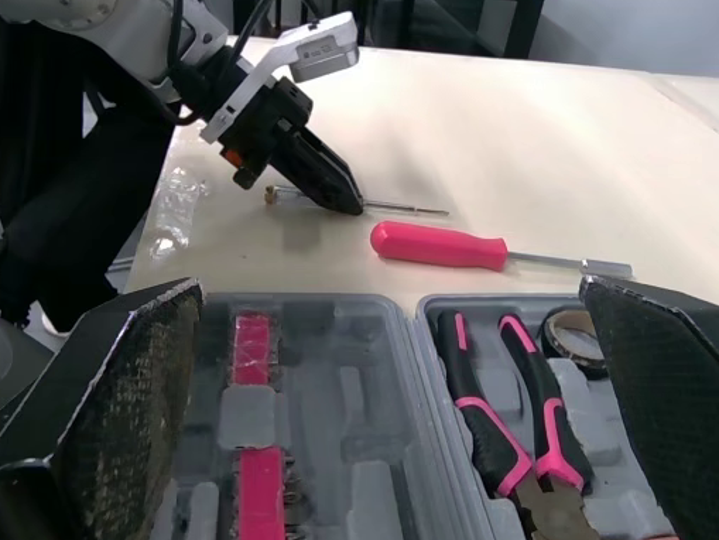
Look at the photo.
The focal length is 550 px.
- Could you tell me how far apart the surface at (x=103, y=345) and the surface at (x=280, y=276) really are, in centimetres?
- Estimated: 26.1 cm.
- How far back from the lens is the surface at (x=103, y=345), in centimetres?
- It's roughly 6.6 cm from the lens.
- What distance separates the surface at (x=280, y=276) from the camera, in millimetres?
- Around 327 mm.
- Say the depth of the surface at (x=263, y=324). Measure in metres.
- That's 0.276 m.
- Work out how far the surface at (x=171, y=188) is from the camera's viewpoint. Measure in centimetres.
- The camera is 39.2 cm from the surface at (x=171, y=188).
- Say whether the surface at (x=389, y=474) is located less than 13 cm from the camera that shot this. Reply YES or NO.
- NO
